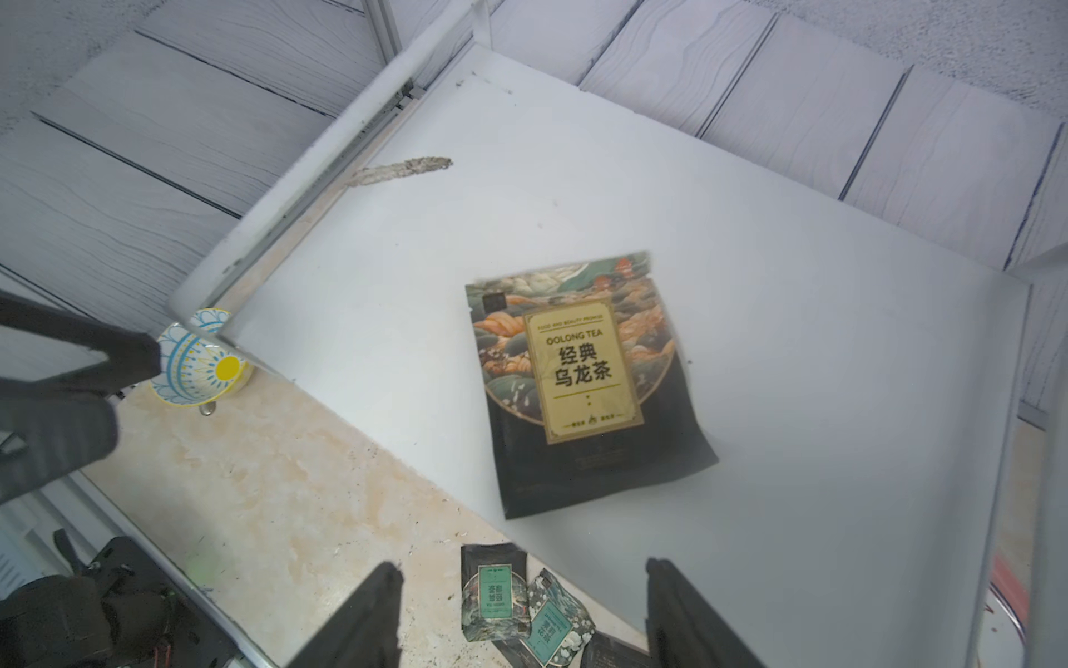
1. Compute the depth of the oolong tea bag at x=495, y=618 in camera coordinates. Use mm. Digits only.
411
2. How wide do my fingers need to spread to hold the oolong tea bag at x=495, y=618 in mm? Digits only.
72
